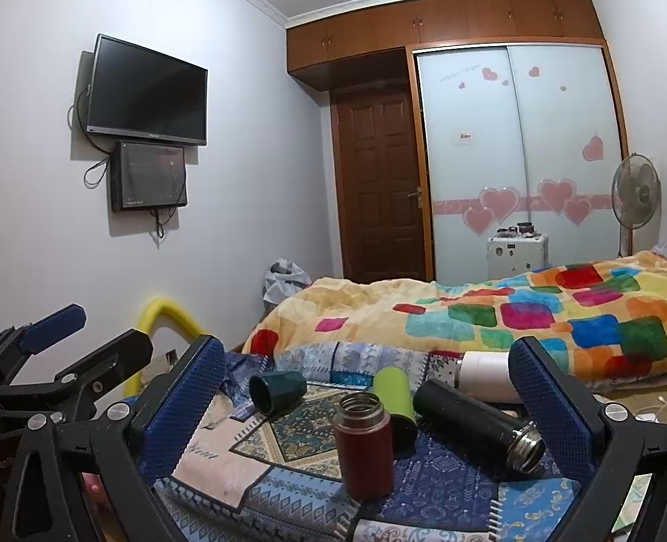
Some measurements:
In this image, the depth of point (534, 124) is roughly 72.1in.
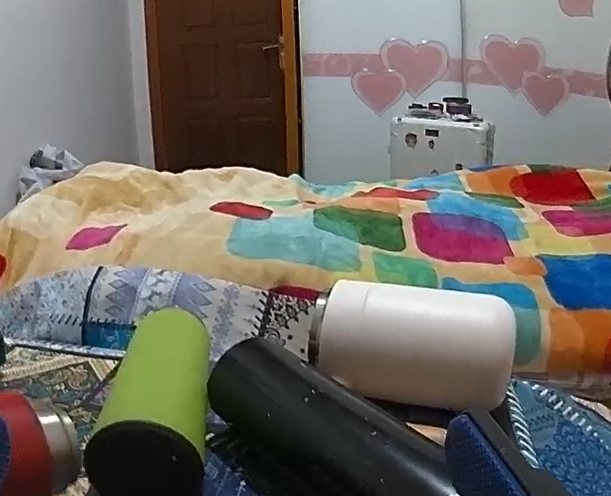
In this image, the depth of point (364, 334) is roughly 13.2in.
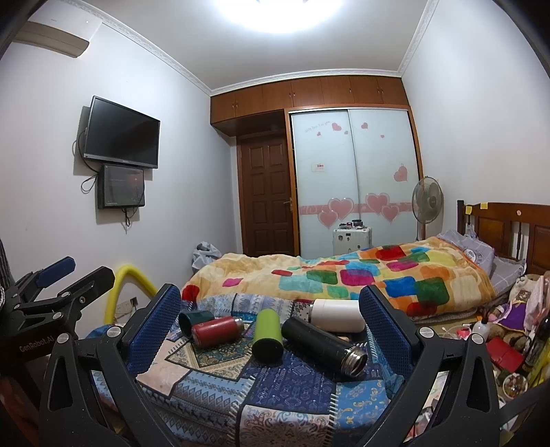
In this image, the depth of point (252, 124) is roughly 105.1in.
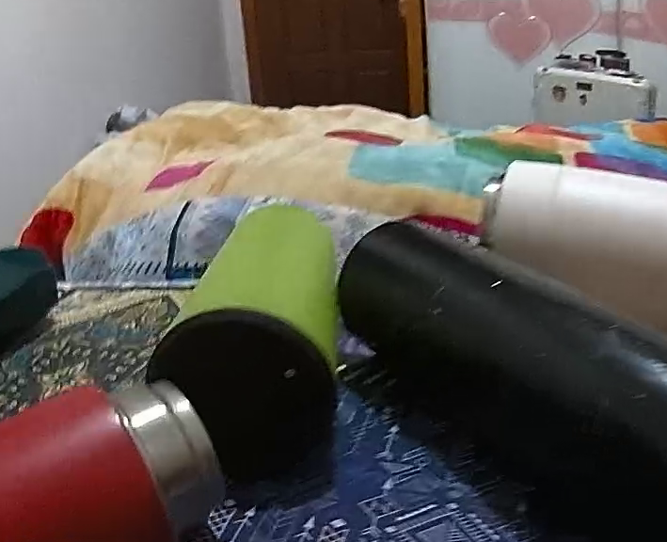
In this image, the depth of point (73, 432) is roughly 5.2in.
